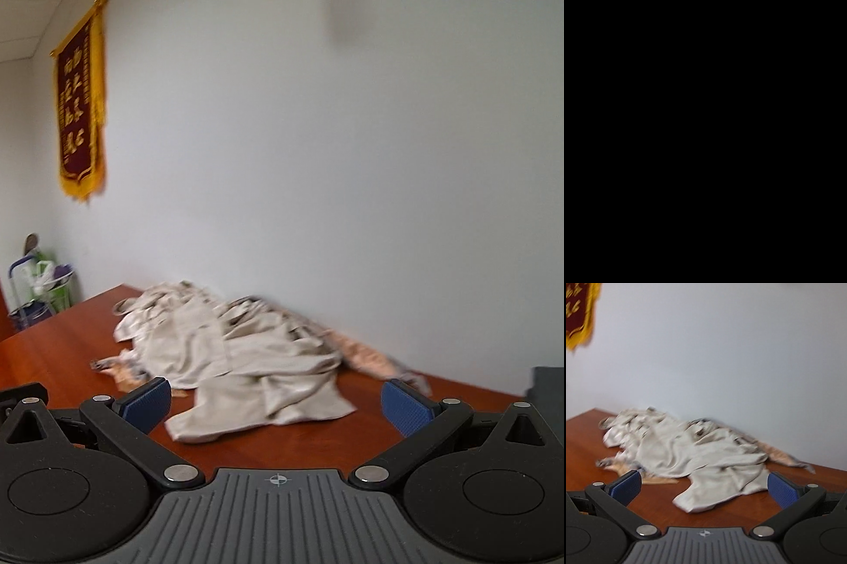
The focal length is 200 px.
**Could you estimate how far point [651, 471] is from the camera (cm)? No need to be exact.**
Around 61 centimetres.

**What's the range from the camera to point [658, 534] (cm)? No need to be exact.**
Approximately 6 centimetres.

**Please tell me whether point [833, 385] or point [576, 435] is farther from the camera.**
The farther one is point [576, 435].

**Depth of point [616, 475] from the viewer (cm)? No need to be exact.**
Roughly 59 centimetres.

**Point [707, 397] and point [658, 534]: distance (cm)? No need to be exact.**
Estimated: 74 centimetres.

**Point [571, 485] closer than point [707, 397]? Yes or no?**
yes

